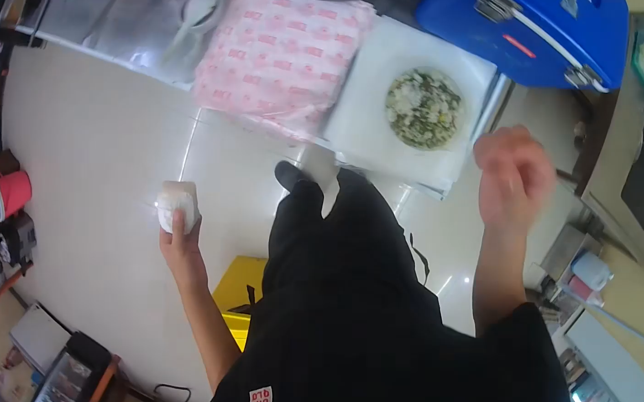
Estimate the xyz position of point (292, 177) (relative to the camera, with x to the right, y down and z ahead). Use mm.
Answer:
(-155, -123, 1460)

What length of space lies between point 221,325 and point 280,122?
0.37 meters

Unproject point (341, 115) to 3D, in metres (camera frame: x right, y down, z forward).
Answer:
(0.035, -0.160, 0.509)

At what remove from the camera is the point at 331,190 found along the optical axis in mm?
1403

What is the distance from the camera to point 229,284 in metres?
1.32

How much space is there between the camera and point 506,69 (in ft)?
1.42

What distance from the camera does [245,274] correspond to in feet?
4.48

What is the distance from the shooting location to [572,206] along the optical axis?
147.2 cm

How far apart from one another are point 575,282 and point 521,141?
7.574 feet

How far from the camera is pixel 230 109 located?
0.49 m

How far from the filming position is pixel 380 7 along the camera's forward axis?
1.453ft

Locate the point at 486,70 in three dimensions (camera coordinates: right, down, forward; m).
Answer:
(0.323, -0.263, 0.447)

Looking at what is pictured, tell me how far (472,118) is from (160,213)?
23.67 inches

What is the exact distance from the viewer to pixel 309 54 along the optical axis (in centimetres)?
47.6

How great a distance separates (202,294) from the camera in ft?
1.35
